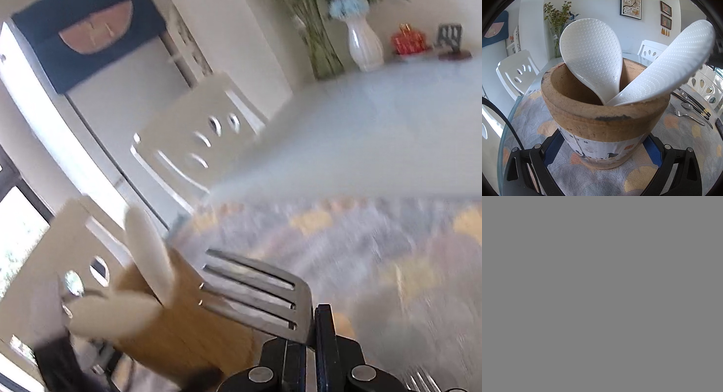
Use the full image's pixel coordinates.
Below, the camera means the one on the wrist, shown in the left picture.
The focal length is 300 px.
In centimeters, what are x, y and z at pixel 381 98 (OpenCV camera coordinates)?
(27.8, -21.1, 55.6)

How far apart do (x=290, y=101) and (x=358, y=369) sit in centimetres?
80.8

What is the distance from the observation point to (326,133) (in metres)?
0.536

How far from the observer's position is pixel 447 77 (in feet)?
1.660

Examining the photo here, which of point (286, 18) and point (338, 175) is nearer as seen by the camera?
point (338, 175)

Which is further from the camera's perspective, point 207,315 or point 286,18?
point 286,18

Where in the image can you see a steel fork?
[257,303]

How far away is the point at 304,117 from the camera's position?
0.656 metres

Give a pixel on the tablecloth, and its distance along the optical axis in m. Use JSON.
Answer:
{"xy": [399, 243], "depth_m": 0.262}

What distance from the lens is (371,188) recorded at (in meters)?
0.352

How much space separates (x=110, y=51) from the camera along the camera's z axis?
970mm

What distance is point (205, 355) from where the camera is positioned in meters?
0.208

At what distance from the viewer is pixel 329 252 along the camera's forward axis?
0.303 meters

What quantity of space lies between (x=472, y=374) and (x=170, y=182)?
63.7 cm

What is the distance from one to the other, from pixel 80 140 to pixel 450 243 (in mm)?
1073

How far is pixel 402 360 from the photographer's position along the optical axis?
17.8 centimetres

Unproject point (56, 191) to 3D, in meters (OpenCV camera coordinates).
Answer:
(-1.007, -0.059, 1.409)

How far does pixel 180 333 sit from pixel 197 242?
26.3 centimetres

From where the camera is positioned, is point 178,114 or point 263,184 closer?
point 263,184
